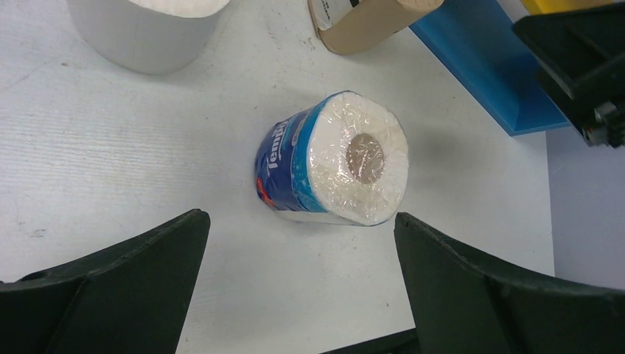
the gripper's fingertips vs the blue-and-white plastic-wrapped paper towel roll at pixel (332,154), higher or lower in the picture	lower
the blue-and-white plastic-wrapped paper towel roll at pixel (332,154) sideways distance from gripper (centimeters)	2.1 to the right
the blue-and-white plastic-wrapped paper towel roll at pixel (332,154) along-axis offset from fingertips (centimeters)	8.6
